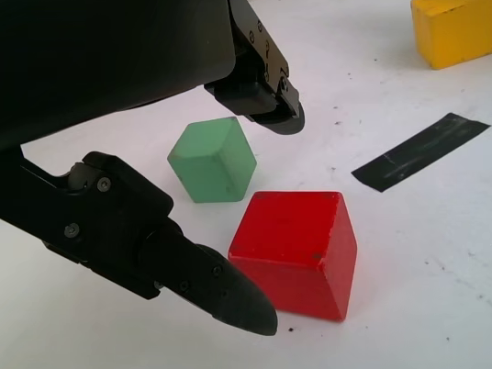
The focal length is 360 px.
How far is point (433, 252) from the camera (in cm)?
17.7
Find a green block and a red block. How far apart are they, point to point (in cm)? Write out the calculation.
Green block: pixel (213, 162), depth: about 25.5 cm
Red block: pixel (294, 244), depth: about 16.0 cm
Gap across the image: about 4.8 cm
Depth gap = 25.5 - 16.0 = 9.5 cm
Total distance = sqrt(gap across the image^2 + depth gap^2) = sqrt(4.8^2 + 9.5^2) = 10.6 cm
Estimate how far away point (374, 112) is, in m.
0.279
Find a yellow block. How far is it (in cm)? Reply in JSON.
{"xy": [455, 16], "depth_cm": 26.0}
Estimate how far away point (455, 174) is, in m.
0.205
